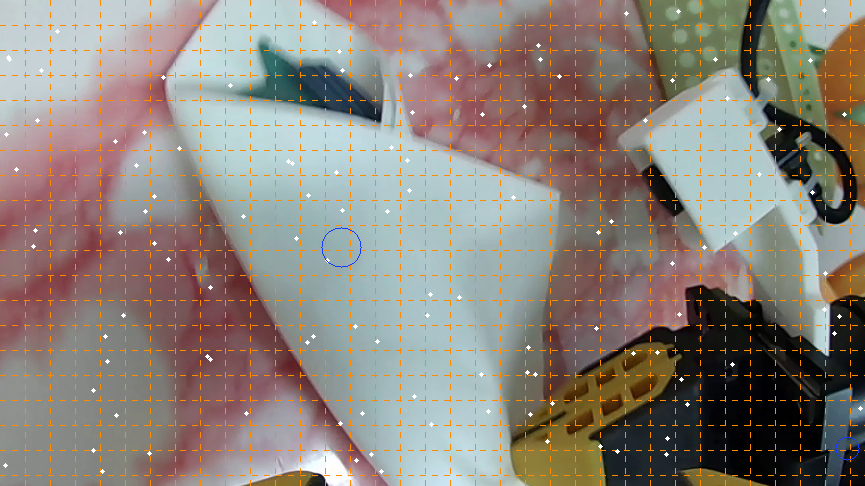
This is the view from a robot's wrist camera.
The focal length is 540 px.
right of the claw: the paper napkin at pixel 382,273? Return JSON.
{"result": false}

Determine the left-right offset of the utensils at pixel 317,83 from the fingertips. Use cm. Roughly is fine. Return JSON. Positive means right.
{"right_cm": -4}

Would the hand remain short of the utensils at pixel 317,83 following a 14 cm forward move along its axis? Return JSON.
{"result": false}

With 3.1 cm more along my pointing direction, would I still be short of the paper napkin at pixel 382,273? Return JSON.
{"result": true}

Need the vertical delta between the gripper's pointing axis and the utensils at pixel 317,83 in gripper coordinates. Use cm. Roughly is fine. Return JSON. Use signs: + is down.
{"down_cm": -6}

